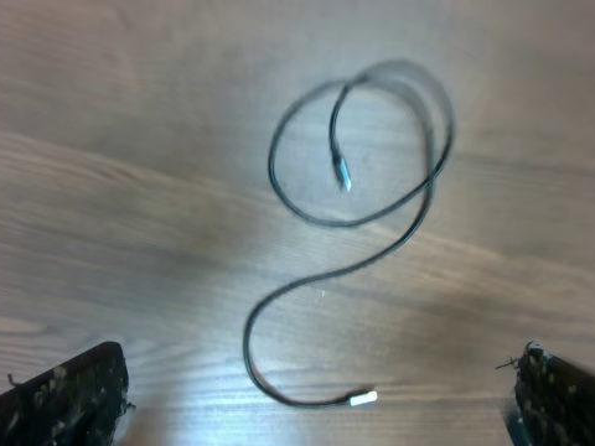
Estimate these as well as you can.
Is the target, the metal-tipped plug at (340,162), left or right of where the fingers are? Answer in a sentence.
Horizontally, the metal-tipped plug at (340,162) is offset from the gripper to the right.

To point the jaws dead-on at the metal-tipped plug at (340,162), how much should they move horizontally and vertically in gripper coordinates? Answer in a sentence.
Move the gripper 0.014 m to the right and 0.047 m down.

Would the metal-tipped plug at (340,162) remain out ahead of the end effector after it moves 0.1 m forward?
yes

